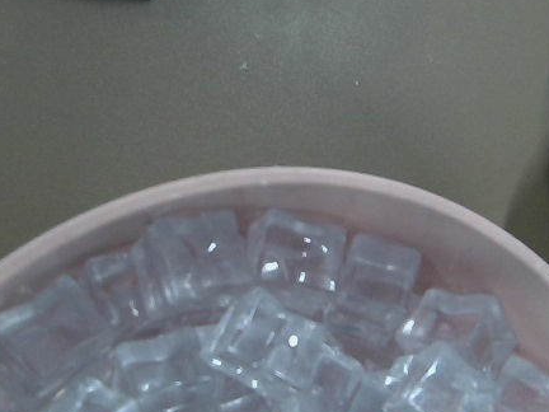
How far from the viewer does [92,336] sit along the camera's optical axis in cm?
14.8

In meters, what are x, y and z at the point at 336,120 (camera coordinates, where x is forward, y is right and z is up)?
(0.236, 0.025, 0.034)

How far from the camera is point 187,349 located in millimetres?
155

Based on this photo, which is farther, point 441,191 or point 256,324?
point 441,191

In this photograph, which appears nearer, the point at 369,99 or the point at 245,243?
the point at 245,243

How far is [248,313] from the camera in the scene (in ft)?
0.515

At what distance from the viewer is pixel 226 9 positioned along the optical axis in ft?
0.740

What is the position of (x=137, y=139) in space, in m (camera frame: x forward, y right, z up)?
(0.216, -0.050, 0.025)

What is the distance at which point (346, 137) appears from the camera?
0.778 ft

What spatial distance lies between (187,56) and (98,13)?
0.035m

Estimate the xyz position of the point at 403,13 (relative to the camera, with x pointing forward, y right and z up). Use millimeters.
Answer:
(245, 54, 80)

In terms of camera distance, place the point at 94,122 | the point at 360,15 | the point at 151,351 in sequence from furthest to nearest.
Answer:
the point at 360,15 > the point at 94,122 > the point at 151,351

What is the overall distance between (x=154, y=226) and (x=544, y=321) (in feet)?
0.342

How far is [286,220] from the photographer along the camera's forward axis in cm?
15.7

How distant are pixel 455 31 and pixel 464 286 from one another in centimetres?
13.0

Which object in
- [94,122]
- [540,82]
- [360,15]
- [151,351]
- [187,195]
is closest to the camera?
[187,195]

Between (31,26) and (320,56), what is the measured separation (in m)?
0.109

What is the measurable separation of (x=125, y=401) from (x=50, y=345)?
2.4cm

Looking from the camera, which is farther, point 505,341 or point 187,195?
point 505,341

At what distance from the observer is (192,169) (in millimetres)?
222

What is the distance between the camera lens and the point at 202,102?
22.2 cm

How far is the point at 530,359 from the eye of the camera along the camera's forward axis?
16.6 centimetres

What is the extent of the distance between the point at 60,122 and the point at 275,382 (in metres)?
0.120
